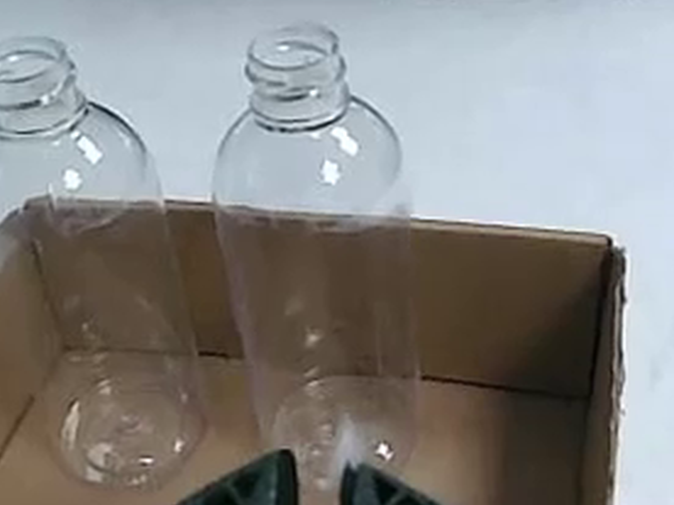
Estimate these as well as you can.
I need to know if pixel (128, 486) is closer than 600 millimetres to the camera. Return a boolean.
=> True
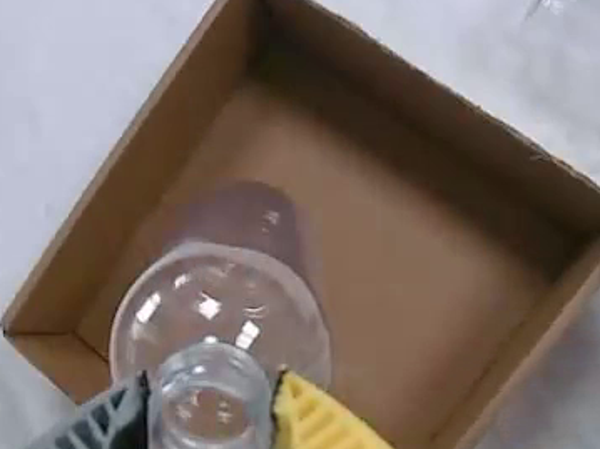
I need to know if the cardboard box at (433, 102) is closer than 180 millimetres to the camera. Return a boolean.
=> False
